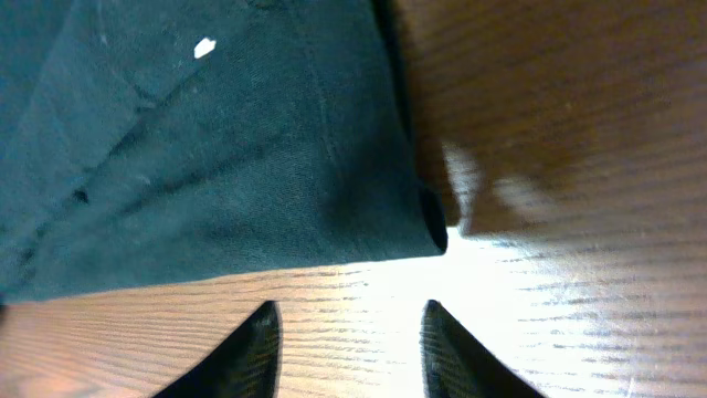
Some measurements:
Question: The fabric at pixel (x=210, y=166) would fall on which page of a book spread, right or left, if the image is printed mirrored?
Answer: right

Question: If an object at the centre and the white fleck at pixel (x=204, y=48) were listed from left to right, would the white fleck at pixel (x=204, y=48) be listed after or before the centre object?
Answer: before

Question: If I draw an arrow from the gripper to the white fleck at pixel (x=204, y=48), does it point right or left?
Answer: left

